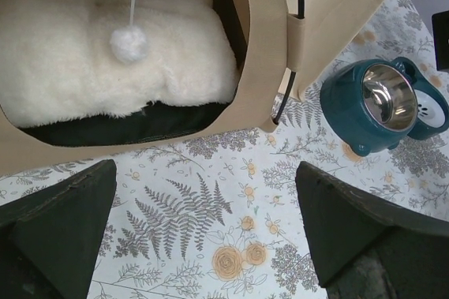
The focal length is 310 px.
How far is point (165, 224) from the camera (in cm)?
37.9
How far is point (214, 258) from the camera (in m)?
0.380
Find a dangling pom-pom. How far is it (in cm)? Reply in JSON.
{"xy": [129, 41], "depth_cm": 30.8}
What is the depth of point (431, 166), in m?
0.555
